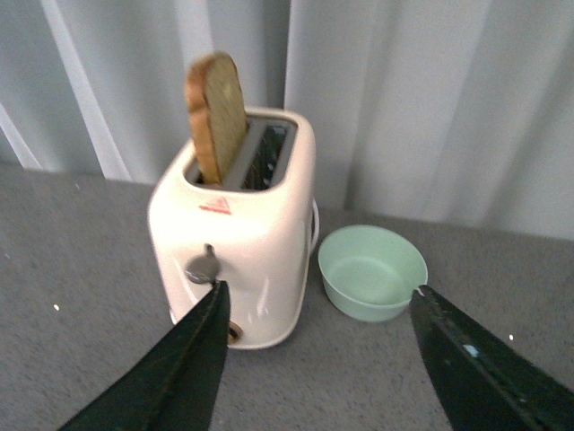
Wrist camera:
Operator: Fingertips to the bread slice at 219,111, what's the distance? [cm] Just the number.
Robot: 24.9
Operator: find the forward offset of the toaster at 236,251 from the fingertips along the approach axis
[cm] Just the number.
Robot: 13.7
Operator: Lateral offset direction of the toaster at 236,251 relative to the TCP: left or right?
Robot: left
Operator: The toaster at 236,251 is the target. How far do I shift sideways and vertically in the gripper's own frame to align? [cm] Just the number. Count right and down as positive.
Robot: -4.5, 8.0
